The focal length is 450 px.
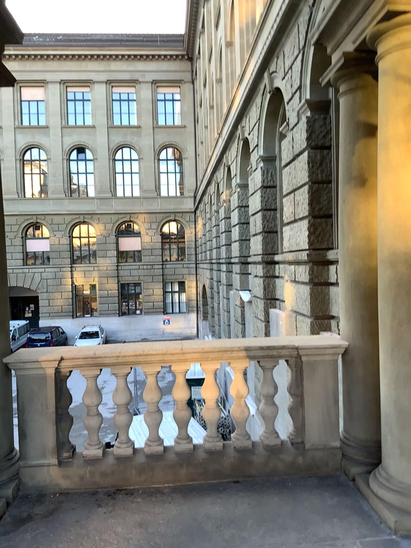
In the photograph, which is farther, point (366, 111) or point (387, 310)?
point (366, 111)

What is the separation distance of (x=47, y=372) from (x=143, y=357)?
688 millimetres

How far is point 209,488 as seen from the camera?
3.26 m

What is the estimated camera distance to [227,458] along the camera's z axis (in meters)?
3.42

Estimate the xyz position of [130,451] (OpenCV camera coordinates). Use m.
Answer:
(-0.55, 1.37, 3.39)

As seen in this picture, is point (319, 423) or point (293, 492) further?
point (319, 423)

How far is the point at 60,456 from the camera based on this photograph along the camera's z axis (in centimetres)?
337

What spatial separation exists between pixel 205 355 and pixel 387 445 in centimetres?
134

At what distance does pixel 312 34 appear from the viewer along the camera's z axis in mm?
3723

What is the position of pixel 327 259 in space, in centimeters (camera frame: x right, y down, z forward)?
(99, -7, 365)

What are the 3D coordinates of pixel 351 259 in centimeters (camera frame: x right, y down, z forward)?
(115, -7, 357)

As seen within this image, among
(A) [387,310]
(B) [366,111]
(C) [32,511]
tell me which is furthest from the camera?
(B) [366,111]

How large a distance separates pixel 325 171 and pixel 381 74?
0.90 meters

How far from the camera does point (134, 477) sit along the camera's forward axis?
3297 millimetres

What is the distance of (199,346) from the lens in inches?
132

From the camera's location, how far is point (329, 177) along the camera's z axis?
3.59 m

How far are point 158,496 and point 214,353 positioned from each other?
41.7 inches

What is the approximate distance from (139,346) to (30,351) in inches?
32.7

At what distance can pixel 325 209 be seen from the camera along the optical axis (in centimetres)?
364

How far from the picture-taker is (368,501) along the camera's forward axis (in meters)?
2.93

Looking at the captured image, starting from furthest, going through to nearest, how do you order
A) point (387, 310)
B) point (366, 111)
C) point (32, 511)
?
point (366, 111)
point (32, 511)
point (387, 310)

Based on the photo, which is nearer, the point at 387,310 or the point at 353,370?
the point at 387,310

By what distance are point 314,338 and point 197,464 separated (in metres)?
1.29
